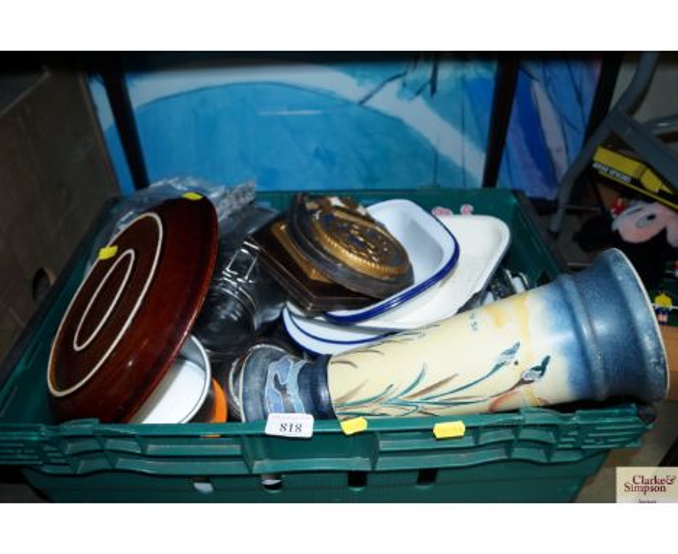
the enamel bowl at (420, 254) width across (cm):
14.4
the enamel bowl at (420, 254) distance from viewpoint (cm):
88.3
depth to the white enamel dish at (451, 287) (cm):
84.6
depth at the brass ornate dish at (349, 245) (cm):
78.5
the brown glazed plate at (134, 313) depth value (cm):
68.7
